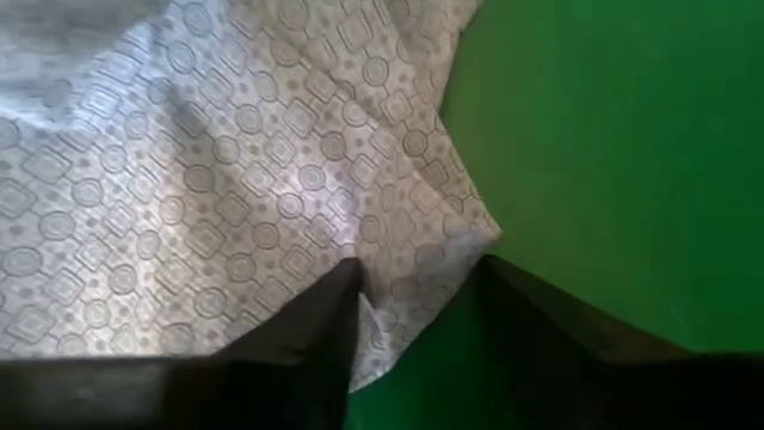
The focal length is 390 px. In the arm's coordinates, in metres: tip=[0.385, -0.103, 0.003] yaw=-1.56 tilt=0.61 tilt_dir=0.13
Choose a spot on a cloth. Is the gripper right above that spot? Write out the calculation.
Cloth: at (229, 155)
Spot straight below the gripper: (419, 282)
Error right in the picture: about -0.057 m
Error up in the picture: about 0.037 m
Picture right, in the arm's axes = (cos(yaw), sin(yaw)) = (cos(-1.56), sin(-1.56)) = (0.011, -1.000)
Picture up, in the arm's axes = (-sin(yaw), cos(yaw)) = (1.000, 0.011)
Move = error right * picture right + error up * picture up = -0.057 * (0.011, -1.000) + 0.037 * (1.000, 0.011) = (0.036, 0.057) m
New position = tip + move = (0.385, -0.103) + (0.036, 0.057) = (0.421, -0.046) m
Length of the move = sqrt(0.036^2 + 0.057^2) = 0.067 m
Lined up (within 0.02 m)? 0.067 >= 0.02, so no
